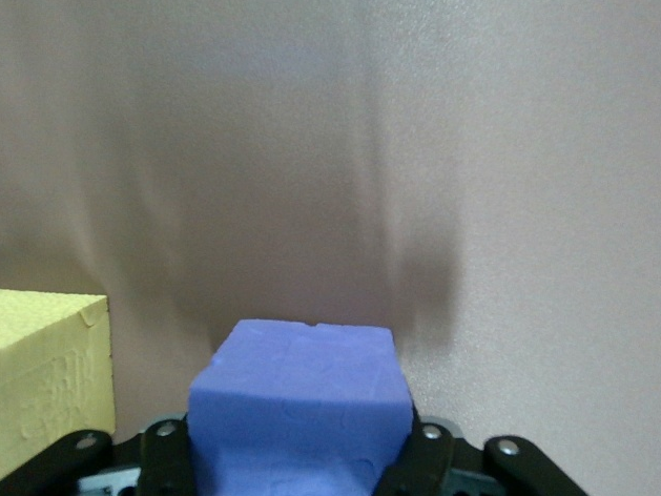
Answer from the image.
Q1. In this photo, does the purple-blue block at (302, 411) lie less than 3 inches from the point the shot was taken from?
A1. no

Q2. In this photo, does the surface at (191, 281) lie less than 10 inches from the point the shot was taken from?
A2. yes

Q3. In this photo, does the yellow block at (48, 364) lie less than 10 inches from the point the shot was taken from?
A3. yes

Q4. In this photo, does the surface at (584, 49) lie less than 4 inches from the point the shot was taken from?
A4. no

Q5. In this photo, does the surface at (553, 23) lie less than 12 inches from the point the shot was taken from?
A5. yes

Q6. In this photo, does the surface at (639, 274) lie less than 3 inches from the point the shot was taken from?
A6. no

